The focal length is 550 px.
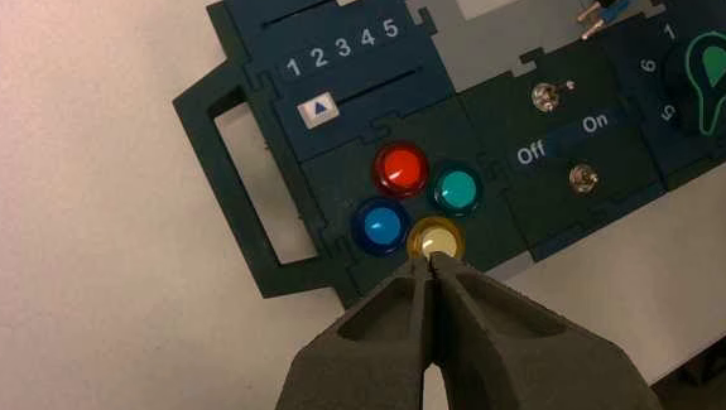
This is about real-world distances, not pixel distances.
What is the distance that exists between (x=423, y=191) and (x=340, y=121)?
0.200 ft

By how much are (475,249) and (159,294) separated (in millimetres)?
212

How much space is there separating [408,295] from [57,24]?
36.5cm

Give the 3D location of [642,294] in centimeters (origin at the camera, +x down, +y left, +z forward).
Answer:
(7.0, -21.8, 41.9)

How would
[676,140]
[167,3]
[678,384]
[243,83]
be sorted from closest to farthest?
[243,83] → [676,140] → [167,3] → [678,384]

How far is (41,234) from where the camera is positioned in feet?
1.201

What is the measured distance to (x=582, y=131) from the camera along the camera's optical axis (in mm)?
323

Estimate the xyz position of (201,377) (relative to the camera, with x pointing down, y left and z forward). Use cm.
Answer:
(11.6, 10.8, 37.8)

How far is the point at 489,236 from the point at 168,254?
21.3 cm

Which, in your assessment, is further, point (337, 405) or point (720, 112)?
point (720, 112)

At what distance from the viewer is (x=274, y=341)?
15.18 inches

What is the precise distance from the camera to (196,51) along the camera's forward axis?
0.382 metres

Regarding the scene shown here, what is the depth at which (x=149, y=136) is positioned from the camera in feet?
1.236

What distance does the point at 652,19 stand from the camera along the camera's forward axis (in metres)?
0.331

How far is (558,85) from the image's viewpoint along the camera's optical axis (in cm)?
32.2

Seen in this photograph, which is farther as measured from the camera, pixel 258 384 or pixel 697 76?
pixel 258 384

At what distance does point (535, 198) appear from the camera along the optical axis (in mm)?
319

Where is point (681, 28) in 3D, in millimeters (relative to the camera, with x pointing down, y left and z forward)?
(-114, -204, 334)

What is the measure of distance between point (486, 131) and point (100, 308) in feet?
0.897

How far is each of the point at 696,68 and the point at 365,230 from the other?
0.721ft

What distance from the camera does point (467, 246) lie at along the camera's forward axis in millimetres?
313

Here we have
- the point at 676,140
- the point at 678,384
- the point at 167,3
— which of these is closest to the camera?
the point at 676,140

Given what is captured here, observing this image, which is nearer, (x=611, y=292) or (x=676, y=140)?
(x=676, y=140)
